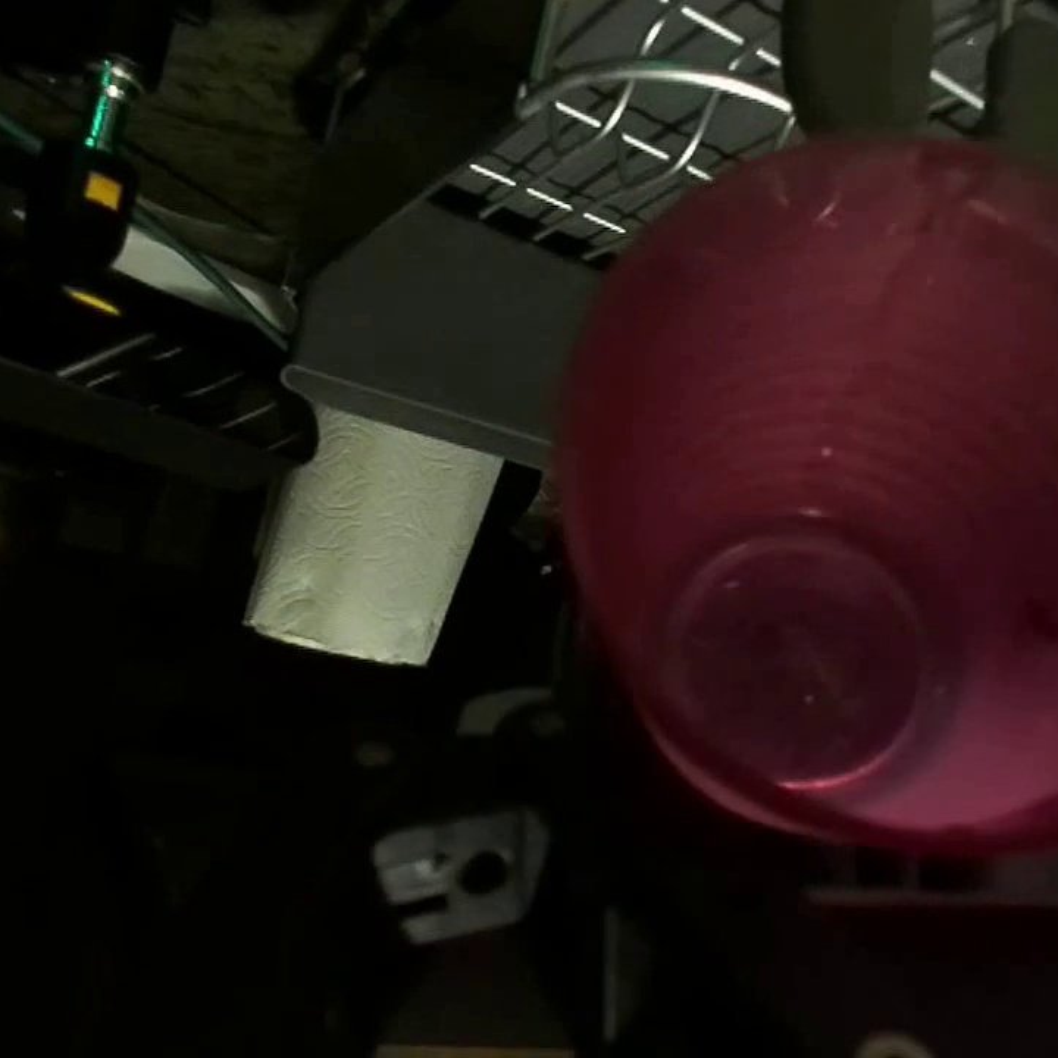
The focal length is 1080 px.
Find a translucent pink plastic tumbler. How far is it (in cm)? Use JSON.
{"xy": [933, 487], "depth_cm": 9.8}
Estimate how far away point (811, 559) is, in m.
0.099
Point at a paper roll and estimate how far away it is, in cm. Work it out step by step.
Position in the image: (378, 516)
Endpoints: (273, 513), (460, 570)
Apparent size = √((460 - 273)² + (570 - 513)²) = 195 px
Real size ≈ 12.9 cm
Depth = focal length × real size / apparent size = 1080 × 12.9 / 195 = 71.4 cm
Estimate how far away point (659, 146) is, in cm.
45.7
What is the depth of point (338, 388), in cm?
52.1
